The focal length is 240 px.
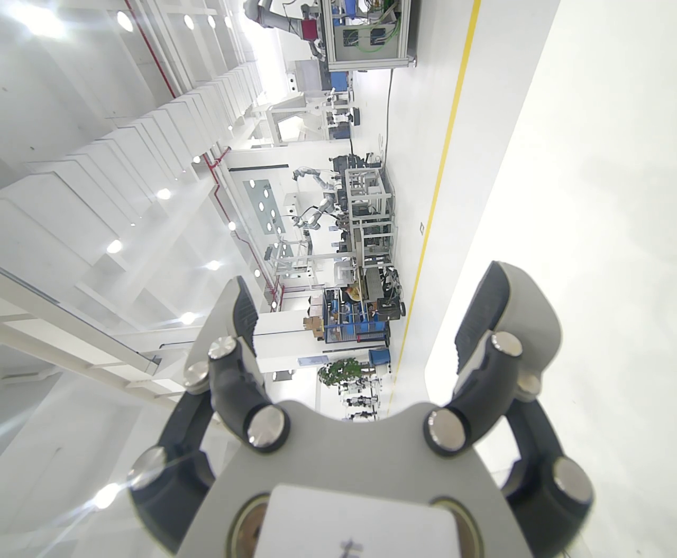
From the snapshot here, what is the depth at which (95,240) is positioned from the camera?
123.17 inches

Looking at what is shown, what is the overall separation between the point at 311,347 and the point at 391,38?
585.3cm

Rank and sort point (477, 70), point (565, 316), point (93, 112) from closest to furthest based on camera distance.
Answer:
point (565, 316) → point (477, 70) → point (93, 112)

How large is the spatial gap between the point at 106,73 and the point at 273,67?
11.689ft

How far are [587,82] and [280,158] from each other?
6.676 metres

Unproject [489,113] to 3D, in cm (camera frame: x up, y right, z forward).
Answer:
(89.6, 79.4, 142.7)

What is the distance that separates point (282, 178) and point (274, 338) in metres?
4.185

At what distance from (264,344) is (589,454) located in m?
6.614

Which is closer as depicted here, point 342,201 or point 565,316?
point 565,316

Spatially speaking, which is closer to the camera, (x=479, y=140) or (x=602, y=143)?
(x=602, y=143)

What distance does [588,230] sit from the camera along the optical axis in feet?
0.724

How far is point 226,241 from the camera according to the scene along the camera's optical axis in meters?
5.934

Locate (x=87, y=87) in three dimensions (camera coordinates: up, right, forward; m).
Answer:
(2.509, -3.915, 3.360)

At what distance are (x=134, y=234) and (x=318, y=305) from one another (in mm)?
3772

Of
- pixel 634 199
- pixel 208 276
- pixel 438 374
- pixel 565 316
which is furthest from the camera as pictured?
pixel 208 276

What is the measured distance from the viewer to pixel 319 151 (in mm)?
5960

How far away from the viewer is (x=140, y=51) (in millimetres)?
4082

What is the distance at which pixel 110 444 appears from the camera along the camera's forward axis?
3.893 m

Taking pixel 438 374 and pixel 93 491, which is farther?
pixel 93 491

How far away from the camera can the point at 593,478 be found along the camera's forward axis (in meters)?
0.233

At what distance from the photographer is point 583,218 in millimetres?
224

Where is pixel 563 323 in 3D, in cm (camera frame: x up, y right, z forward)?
(-6.8, 22.3, 25.6)

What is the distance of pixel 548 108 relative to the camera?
0.825ft
